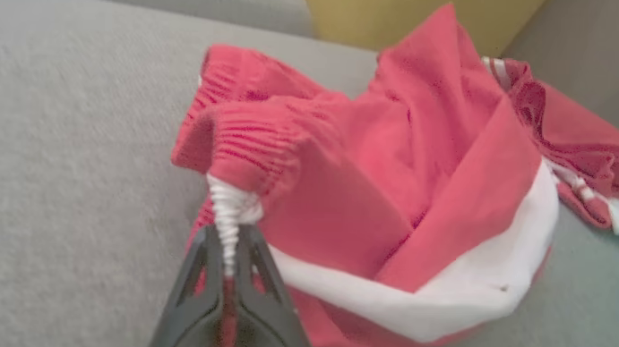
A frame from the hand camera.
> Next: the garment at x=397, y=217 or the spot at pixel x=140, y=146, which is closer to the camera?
The garment at x=397, y=217
